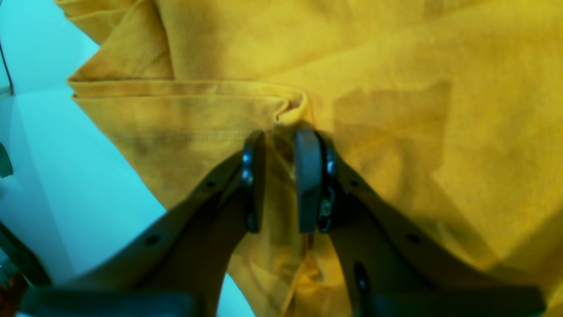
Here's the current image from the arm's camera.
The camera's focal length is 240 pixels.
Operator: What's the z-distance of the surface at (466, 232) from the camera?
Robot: 4.2in.
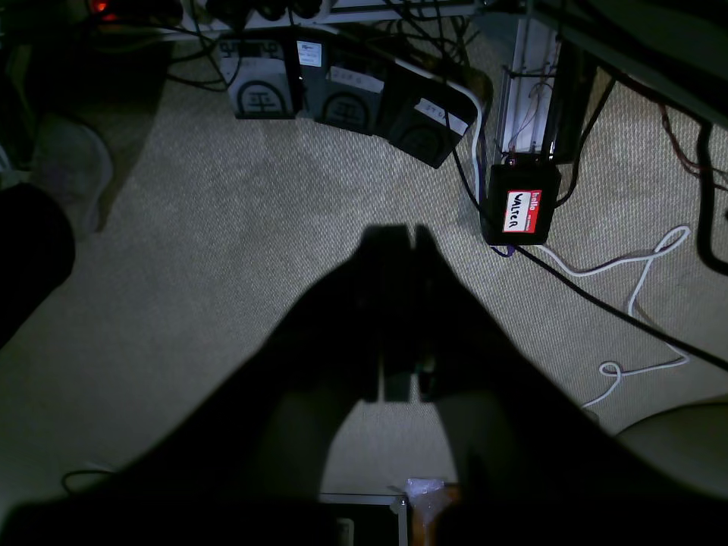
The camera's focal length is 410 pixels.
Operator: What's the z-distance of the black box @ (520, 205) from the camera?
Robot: 21.9in.
